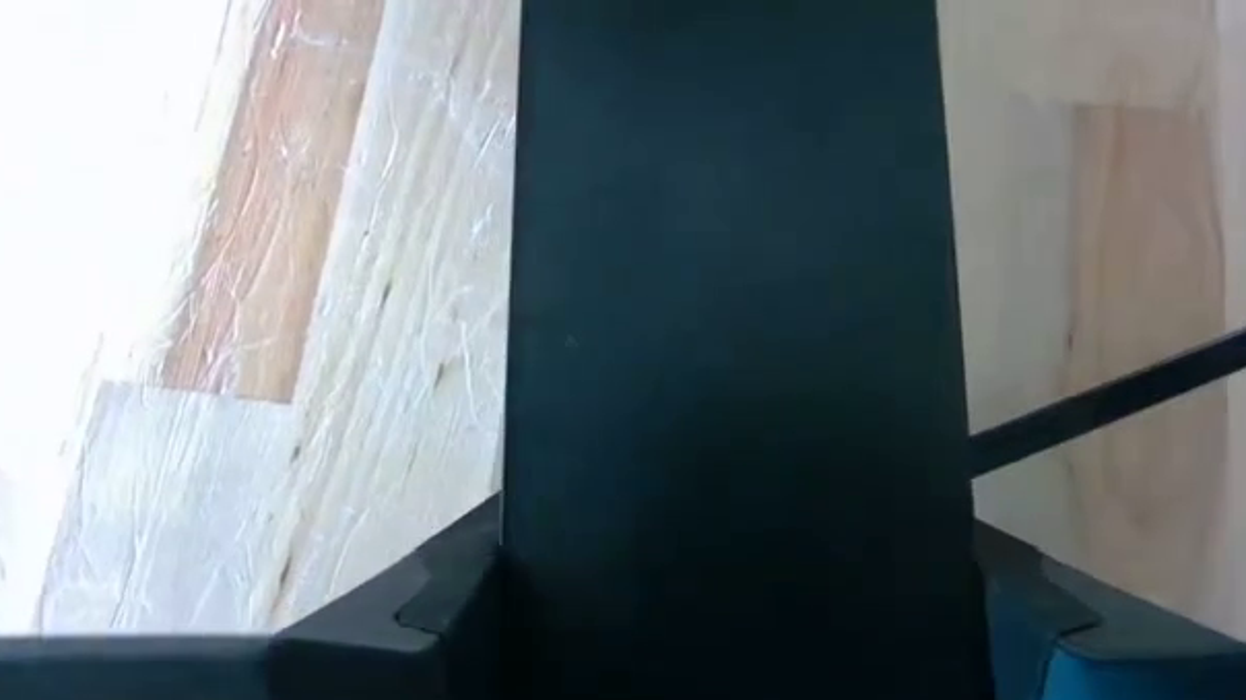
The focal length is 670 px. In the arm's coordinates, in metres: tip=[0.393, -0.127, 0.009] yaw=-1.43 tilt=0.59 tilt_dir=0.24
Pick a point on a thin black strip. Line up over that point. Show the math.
Thin black strip: pixel (1152, 385)
Going straight down, the gripper lands at: (697, 494)
Offset right in the picture ≈ 0.085 m
Offset up in the picture ≈ 0.020 m
Picture right, in the arm's axes = (cos(yaw), sin(yaw)) = (cos(-1.43), sin(-1.43)) = (0.140, -0.990)
Picture up, in the arm's axes = (-sin(yaw), cos(yaw)) = (0.990, 0.140)
Move = offset right · picture right + offset up · picture up = 0.085 · (0.140, -0.990) + 0.020 · (0.990, 0.140) = (0.032, -0.081) m
New position = tip + move = (0.393, -0.127) + (0.032, -0.081) = (0.425, -0.208) m
Length of the move = √(0.032² + (-0.081)²) = 0.087 m
Already lined up (within 0.02 m)? 0.087 ≥ 0.02, so no
